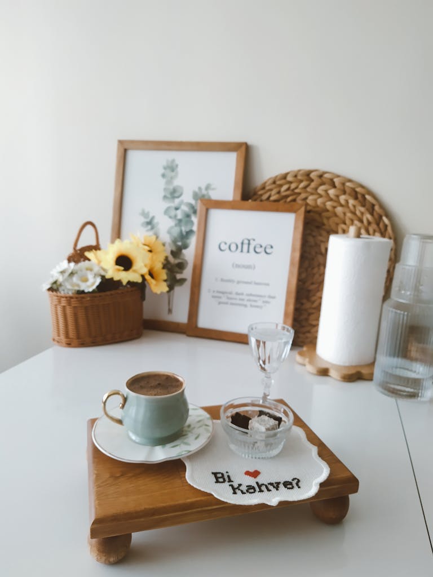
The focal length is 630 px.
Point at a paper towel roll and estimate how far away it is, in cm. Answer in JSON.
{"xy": [352, 298], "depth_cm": 106.6}
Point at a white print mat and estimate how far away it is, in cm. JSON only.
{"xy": [257, 473], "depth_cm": 73.9}
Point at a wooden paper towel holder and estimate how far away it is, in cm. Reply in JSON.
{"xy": [331, 367], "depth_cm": 107.6}
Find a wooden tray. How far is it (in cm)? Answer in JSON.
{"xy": [182, 501], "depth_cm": 69.5}
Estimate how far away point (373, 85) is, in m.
1.124
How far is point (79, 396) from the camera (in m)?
0.962
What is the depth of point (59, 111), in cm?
132.6
